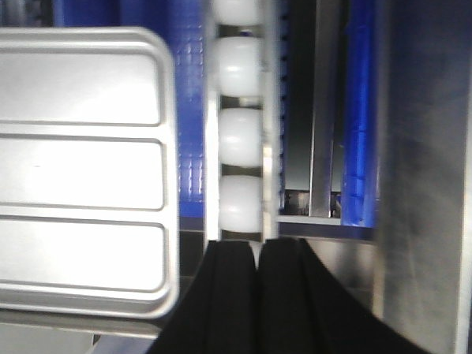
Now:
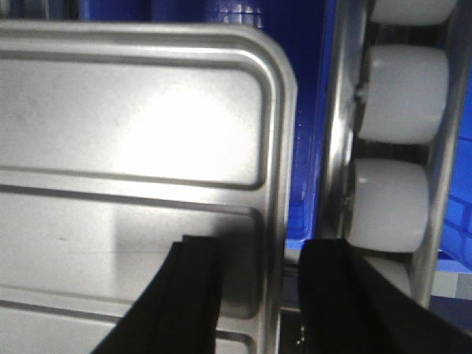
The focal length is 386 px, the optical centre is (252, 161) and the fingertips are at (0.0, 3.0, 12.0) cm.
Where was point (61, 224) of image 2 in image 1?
[36, 156]
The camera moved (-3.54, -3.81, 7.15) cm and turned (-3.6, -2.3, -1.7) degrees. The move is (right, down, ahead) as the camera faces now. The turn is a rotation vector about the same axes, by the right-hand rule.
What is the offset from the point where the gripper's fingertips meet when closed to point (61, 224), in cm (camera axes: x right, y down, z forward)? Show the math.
Same point in image 1: (36, 156)
Lens distortion: small
Without the rotation = (36, 156) rotated by (3.6, 2.3, 1.7) degrees = (56, 126)
Shift in y = 126 - 224 = -98 px
Pixels from centre = 126 - 161 = -35 px
Depth = (focal length · move down - pixels from centre · move ahead) / shift = (386 · (-3.81) - (-35) · 7.15) / (-98) = (-1470.66 - (-250.25)) / (-98) = -1220.41 / (-98) = 12.5 cm
Right of the camera = (x - centre x) · depth / focal length = (61 - 252) · 12.5 / 386 = -6.2 cm
Down from the camera = (y - centre y) · depth / focal length = (224 - 161) · 12.5 / 386 = 2.0 cm
Offset = (right, down, depth) - fingertips = (-6.2, 2.0, 12.5) - (0.0, 3.0, 12.0) = (-6.2, -1.0, 0.5) cm
Between the fingers? no
